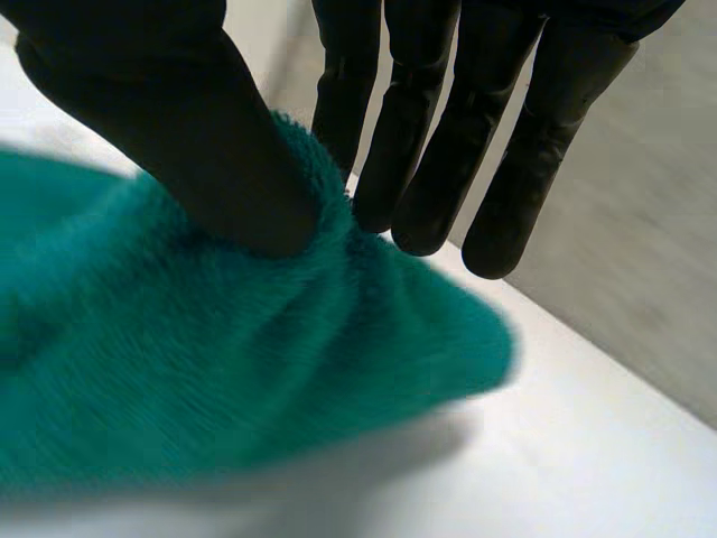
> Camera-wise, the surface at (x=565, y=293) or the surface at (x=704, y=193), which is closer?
the surface at (x=704, y=193)
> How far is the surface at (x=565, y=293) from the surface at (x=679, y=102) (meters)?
approximately 0.262 m
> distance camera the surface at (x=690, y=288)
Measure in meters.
approximately 0.517 m
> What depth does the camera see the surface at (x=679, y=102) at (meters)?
approximately 0.510 m
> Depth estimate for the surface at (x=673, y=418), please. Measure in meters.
approximately 0.467 m
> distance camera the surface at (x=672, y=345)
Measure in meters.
approximately 0.532 m
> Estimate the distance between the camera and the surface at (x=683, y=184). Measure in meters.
approximately 0.514 m
